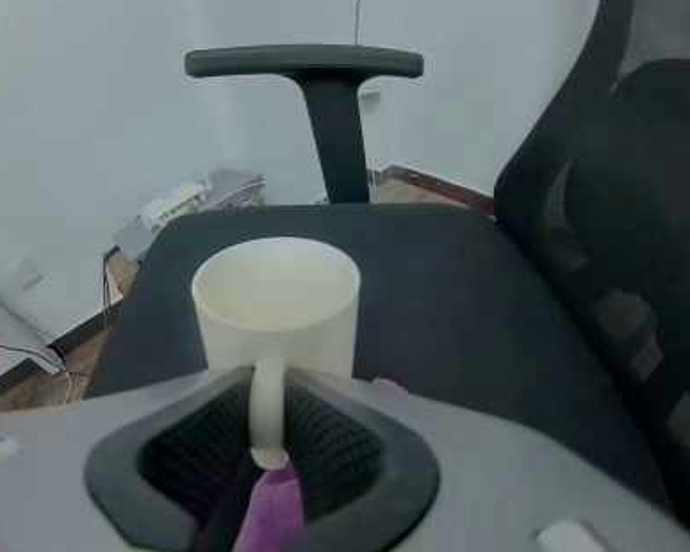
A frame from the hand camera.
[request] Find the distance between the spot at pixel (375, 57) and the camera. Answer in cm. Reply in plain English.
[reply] The range from the camera to the spot at pixel (375, 57) is 22.0 cm.
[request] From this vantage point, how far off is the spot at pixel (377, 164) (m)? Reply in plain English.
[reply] Looking through the camera, the spot at pixel (377, 164) is about 1.172 m away.
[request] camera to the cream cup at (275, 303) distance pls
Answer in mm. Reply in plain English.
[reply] The cream cup at (275, 303) appears at a camera distance of 128 mm.
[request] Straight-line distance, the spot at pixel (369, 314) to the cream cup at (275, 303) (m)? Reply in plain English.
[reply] The segment joining the spot at pixel (369, 314) and the cream cup at (275, 303) has a length of 0.129 m.
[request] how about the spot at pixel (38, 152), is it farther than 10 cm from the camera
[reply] Yes.
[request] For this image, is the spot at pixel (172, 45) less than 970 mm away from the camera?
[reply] Yes.
